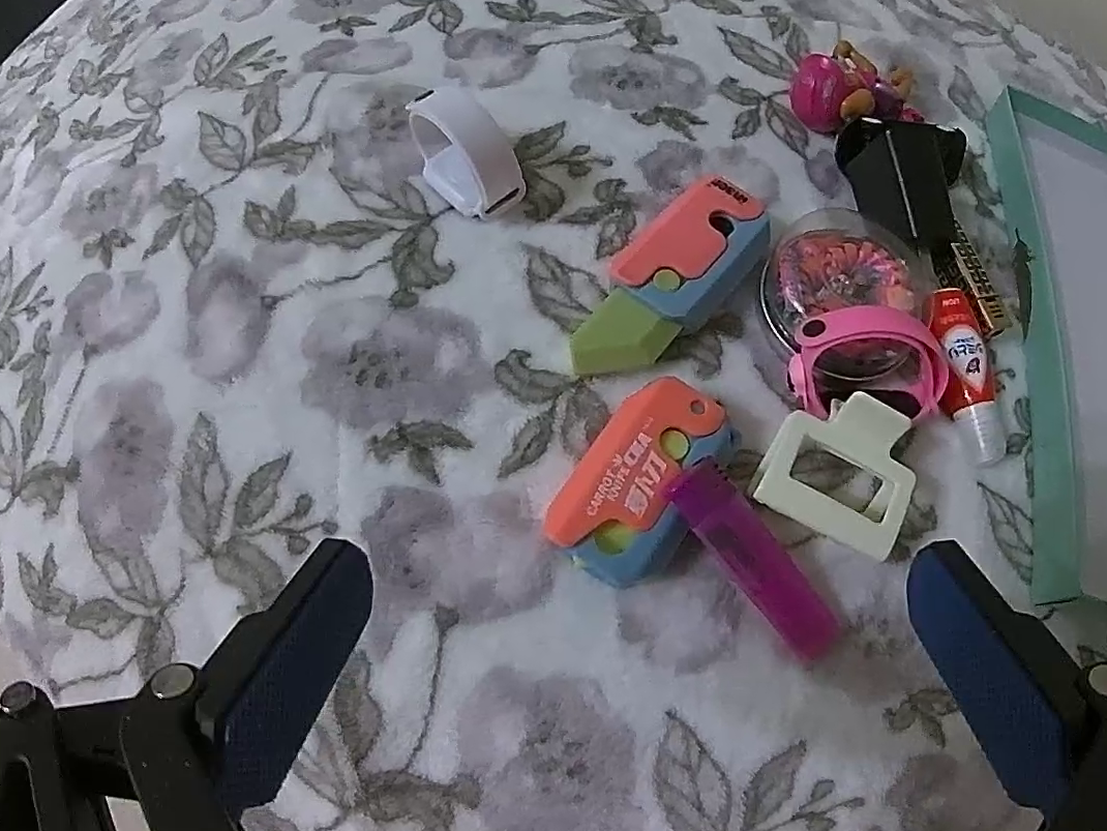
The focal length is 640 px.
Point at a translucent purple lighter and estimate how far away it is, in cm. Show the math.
Position in the image: (758, 564)
Edge pixels: (731, 582), (780, 542)
Size in the image = sqrt((780 - 731)^2 + (582 - 542)^2) = 63 px
Actual size ≈ 2.0 cm
Distance = focal length * actual size / size in the image = 640 * 2.0 / 63 = 20.3 cm
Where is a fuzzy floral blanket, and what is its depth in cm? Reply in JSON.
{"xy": [226, 295], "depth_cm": 23.2}
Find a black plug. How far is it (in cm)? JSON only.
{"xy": [898, 171], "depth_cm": 24.4}
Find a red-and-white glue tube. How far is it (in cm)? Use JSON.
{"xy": [965, 367], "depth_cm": 23.3}
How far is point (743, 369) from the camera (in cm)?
24.2
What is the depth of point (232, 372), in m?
0.219
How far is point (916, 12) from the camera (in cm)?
37.8
